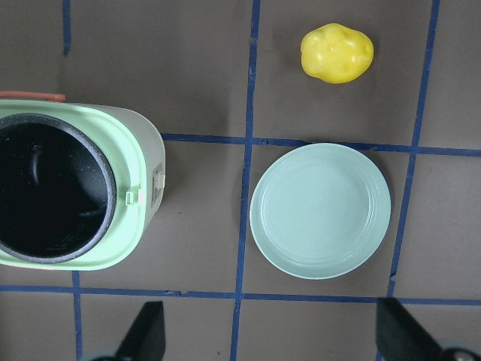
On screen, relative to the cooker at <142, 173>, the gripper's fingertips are lower.
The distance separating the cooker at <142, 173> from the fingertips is 209 mm.
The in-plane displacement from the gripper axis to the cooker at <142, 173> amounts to 106 mm to the left and 50 mm up.
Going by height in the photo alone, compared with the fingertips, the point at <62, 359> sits lower.
